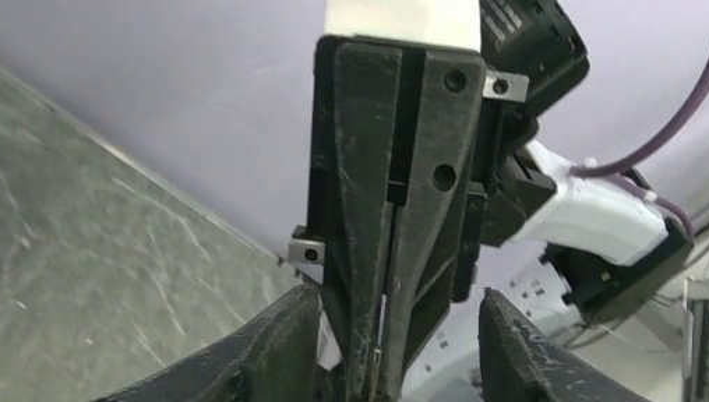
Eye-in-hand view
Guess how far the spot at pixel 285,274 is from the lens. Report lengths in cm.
84.5
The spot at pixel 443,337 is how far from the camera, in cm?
57.1
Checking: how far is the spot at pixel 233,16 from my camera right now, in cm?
75.2
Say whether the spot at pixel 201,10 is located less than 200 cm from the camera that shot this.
Yes
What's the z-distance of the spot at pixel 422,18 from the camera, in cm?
20.7
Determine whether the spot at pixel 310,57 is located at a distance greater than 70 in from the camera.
No
